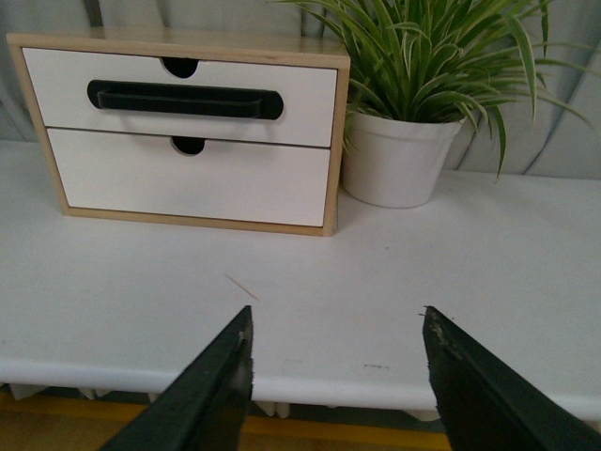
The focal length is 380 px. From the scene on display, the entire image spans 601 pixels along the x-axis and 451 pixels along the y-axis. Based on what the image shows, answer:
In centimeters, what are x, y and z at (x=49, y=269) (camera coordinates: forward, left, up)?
(39.3, 26.7, -4.2)

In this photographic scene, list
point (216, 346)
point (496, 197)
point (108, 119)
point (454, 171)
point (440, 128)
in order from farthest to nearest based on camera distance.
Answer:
point (454, 171), point (496, 197), point (440, 128), point (108, 119), point (216, 346)

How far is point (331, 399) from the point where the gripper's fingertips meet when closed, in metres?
0.214

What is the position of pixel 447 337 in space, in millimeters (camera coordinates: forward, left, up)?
(84, -33, -24)

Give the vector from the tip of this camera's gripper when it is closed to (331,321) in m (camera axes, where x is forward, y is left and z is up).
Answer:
(0.247, -0.020, -0.063)

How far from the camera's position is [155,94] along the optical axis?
36.8 centimetres

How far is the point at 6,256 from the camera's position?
409 millimetres

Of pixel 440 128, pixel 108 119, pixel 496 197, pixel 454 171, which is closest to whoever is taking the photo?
pixel 108 119

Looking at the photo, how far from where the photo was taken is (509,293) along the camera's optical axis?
1.304 feet

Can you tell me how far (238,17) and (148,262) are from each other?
392mm

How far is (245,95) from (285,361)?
0.253 m

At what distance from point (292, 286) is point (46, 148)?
0.324 metres

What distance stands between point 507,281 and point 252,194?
1.006 ft

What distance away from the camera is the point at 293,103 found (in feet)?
1.247

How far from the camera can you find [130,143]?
417mm

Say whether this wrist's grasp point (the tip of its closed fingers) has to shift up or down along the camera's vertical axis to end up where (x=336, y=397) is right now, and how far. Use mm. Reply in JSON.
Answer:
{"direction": "down", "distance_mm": 106}

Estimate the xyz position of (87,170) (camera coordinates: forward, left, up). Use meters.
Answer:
(0.438, 0.251, 0.070)

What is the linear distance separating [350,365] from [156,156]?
1.003 ft

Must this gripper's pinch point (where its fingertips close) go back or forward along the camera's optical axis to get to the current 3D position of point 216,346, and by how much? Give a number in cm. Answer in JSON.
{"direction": "back", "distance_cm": 1.8}

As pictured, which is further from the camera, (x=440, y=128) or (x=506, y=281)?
(x=440, y=128)

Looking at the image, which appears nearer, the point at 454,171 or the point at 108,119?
the point at 108,119

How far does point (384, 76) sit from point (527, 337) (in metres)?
0.347

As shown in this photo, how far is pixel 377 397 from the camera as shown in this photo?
0.285m

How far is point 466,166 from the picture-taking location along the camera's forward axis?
672 mm

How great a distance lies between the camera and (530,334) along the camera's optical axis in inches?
13.74

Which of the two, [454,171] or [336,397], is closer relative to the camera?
[336,397]

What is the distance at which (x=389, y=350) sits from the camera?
32.2 centimetres
